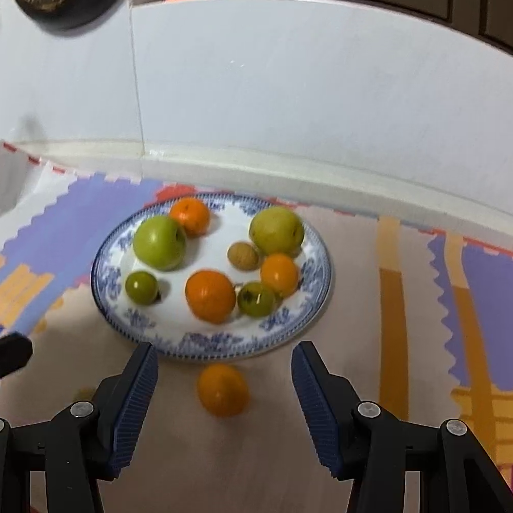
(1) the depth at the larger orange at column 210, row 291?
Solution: 21.9 cm
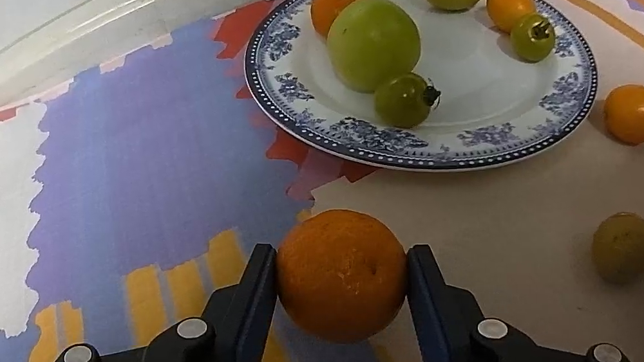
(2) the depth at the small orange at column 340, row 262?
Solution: 9.8 cm
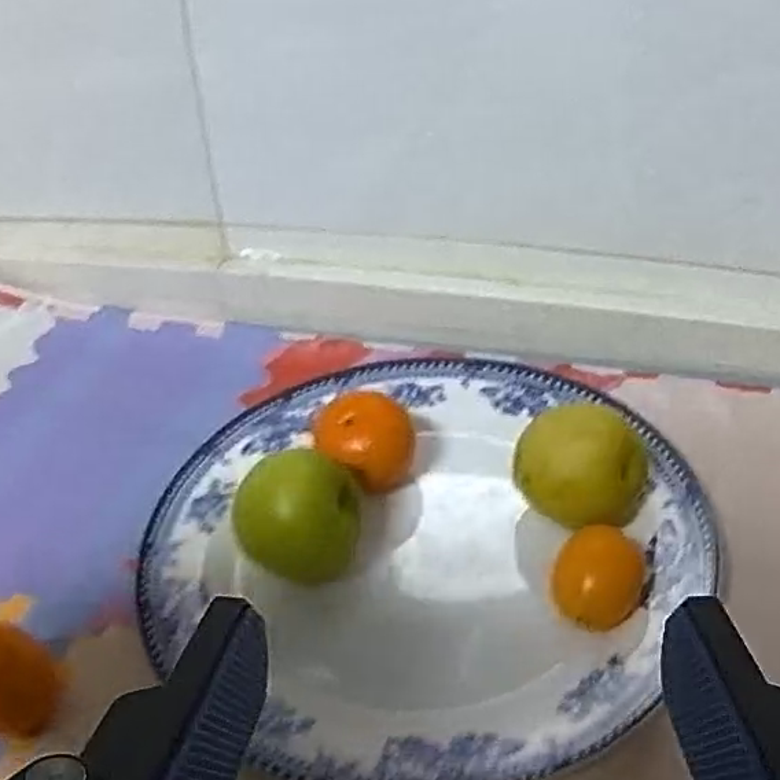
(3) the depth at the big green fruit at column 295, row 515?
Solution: 28.2 cm
